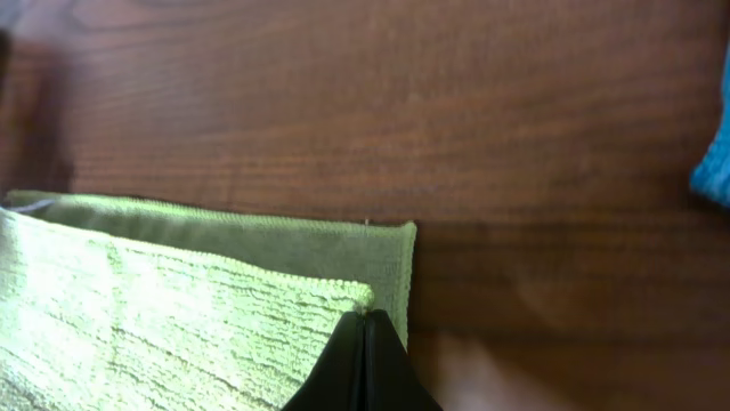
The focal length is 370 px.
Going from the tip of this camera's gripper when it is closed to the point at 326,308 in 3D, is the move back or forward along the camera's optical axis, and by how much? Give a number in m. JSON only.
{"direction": "forward", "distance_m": 0.036}

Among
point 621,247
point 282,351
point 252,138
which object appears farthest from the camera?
point 252,138

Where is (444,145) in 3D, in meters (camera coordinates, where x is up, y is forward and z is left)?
(0.021, 0.134, -0.030)

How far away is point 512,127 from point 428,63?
0.140ft

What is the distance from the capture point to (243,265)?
151 millimetres

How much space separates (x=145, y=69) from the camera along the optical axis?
0.230m

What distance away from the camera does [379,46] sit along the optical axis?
155 millimetres

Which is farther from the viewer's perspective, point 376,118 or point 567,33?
point 376,118

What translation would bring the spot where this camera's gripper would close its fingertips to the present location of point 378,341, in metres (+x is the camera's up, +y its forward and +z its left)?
(0.007, -0.021, -0.003)

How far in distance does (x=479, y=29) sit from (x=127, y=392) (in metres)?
0.216

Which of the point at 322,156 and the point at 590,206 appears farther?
the point at 322,156

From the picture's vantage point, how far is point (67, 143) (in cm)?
25.5

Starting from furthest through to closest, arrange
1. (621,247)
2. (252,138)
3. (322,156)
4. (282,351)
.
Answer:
(252,138) → (322,156) → (282,351) → (621,247)

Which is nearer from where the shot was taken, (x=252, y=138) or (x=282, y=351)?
(x=282, y=351)

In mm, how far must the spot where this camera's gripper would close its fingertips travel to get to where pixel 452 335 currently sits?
40

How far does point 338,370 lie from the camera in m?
0.063

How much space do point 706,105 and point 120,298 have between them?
0.241 m

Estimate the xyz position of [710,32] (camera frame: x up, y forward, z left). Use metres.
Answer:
(0.049, 0.106, -0.100)

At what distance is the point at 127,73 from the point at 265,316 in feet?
0.651

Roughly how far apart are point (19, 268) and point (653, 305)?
0.326 meters

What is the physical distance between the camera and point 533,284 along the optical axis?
11.2 centimetres

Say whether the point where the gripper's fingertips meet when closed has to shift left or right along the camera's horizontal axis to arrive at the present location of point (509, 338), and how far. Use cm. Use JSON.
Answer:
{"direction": "right", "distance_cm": 4.5}

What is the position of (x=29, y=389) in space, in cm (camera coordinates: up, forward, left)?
(-10.2, 20.2, 18.3)

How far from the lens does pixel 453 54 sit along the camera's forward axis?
140 mm

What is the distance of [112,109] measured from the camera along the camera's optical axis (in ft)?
0.783

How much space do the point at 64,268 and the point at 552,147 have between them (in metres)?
0.255

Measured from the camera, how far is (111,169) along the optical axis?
0.738 ft
